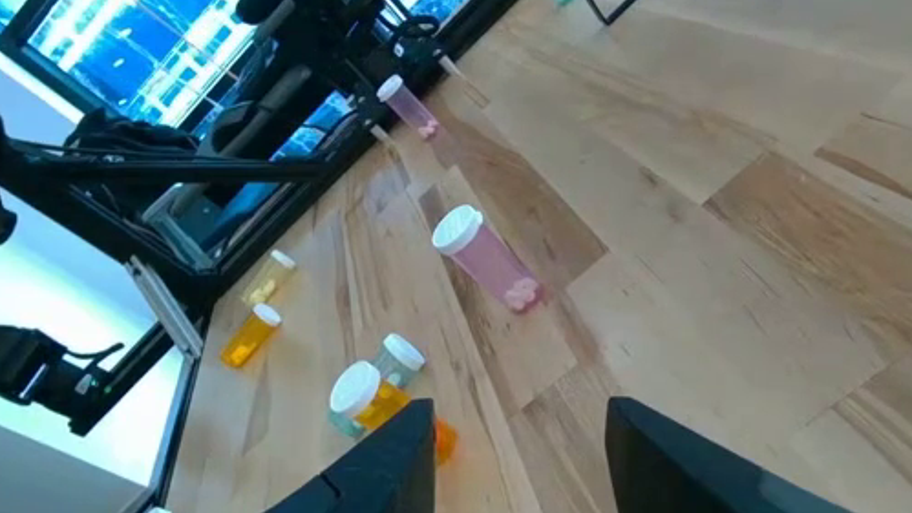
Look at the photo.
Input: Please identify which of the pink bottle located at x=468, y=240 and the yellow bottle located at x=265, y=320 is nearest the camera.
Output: the pink bottle
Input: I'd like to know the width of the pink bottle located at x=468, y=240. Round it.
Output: 0.02 m
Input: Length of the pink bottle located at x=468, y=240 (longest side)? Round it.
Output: 0.07 m
